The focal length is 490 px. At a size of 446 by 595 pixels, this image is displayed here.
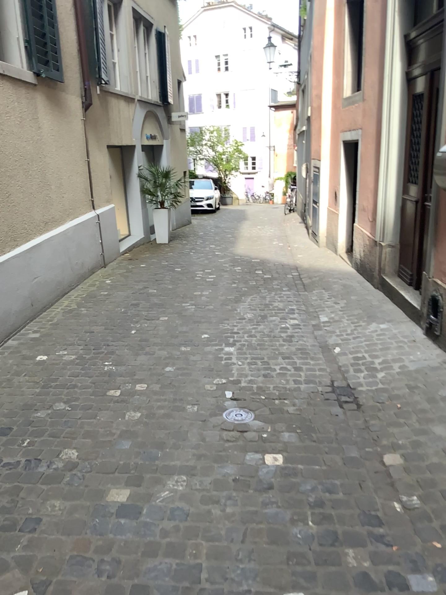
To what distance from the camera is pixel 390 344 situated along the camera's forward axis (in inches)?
156

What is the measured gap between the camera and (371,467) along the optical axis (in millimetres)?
2447

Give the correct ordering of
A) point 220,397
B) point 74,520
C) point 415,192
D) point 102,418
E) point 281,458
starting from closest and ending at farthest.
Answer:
point 74,520 → point 281,458 → point 102,418 → point 220,397 → point 415,192

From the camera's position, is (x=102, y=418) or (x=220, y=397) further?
(x=220, y=397)

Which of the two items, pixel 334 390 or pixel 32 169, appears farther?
pixel 32 169

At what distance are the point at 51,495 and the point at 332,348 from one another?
2.44 meters

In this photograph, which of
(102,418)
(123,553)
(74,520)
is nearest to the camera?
(123,553)

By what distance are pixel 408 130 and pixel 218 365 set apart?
299 cm

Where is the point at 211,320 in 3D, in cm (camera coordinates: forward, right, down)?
(473, -10, 29)

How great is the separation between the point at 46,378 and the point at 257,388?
150cm

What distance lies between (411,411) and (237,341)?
5.39 feet

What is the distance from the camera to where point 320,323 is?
4.60 meters

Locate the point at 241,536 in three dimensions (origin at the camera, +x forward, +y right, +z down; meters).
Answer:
(2.00, 0.08, 1.00)

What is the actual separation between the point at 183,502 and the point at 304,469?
0.63m

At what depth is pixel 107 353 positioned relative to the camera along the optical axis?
396 centimetres

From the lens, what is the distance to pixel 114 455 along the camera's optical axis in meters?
2.56

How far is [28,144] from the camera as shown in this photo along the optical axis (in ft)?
15.9

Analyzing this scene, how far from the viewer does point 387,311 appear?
4738 mm

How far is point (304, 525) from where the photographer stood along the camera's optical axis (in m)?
2.06

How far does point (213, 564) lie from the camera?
1.86m

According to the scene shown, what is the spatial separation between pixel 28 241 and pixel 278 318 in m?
2.55

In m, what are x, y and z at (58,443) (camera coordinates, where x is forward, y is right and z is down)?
(2.67, -0.89, 0.83)
